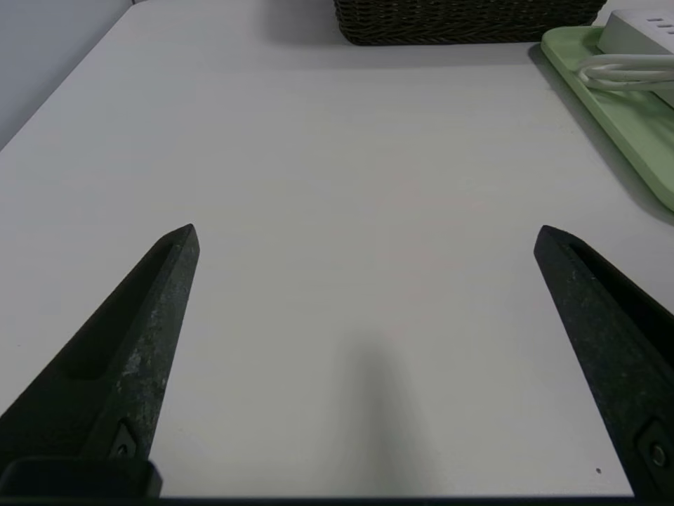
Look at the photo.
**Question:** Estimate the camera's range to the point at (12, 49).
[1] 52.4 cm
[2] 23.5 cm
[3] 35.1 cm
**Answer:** [3]

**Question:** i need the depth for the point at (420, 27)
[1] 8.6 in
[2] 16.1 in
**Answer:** [2]

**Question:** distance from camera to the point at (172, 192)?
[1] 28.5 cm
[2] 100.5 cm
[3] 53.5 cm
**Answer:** [1]

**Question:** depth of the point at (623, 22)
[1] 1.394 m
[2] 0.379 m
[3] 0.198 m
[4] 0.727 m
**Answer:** [2]

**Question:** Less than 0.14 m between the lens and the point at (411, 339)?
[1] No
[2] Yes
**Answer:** [1]

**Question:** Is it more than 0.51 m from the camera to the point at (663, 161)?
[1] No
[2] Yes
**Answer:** [1]

